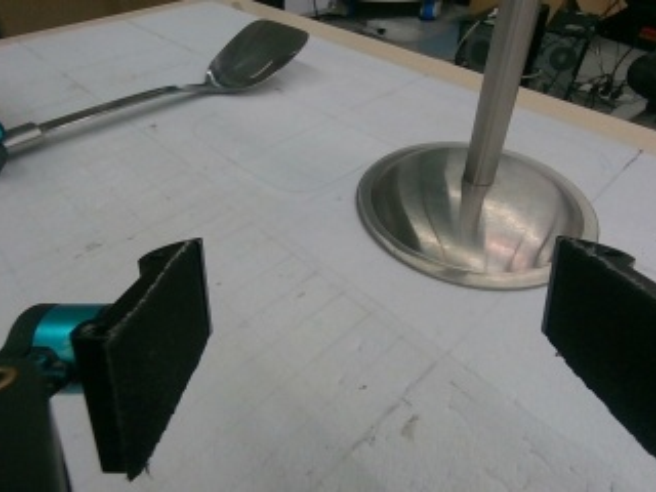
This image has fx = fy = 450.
> From this vantage point, how far off is the spot at pixel (335, 404)? Use mm.
184 millimeters
> Say the depth of the spot at pixel (634, 398). Use mm.
76 millimeters
> depth from camera for the spot at pixel (173, 234)
Use mm.
264 millimeters
